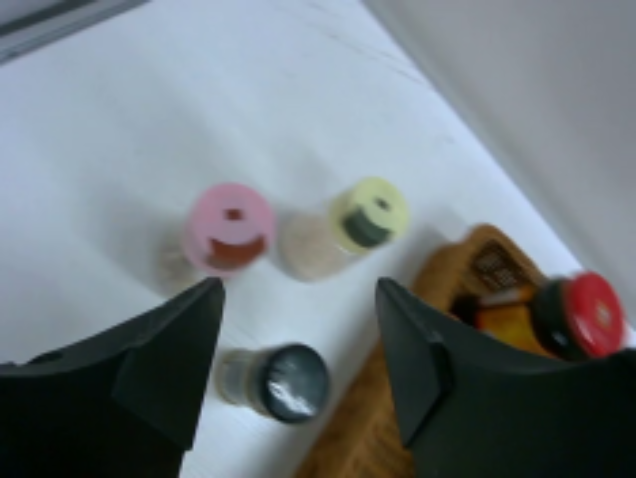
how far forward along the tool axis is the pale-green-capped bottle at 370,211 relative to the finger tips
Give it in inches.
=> 3.8 inches.
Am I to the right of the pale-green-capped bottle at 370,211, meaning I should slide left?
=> No.
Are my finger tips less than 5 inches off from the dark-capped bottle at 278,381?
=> Yes.
